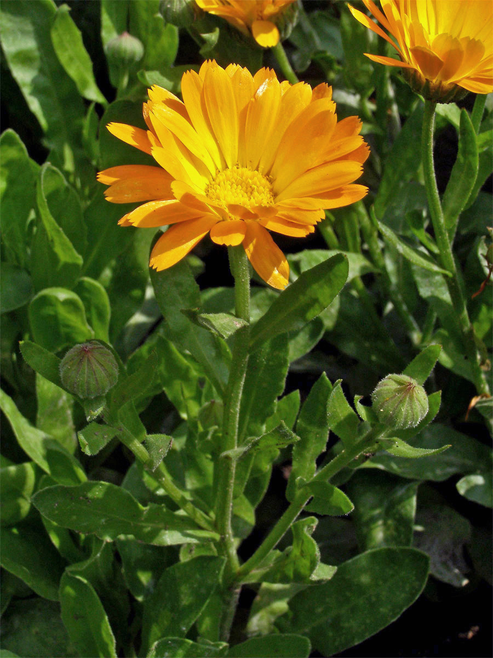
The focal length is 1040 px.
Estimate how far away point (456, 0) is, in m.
0.24
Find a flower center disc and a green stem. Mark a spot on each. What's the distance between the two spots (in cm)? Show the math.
Flower center disc: pixel (240, 188), depth: about 24.2 cm
Green stem: pixel (234, 408), depth: about 23.9 cm
Gap across the image: about 5.1 cm
Depth gap = 24.2 - 23.9 = 0.3 cm
Straight-line distance = sqrt(gap across the image^2 + depth gap^2) = sqrt(5.1^2 + 0.3^2) = 5.1 cm
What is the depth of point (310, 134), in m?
0.22
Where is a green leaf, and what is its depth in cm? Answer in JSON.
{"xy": [115, 514], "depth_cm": 25.4}
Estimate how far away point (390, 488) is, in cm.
30.0
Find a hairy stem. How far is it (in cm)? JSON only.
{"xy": [447, 250], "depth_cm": 27.3}
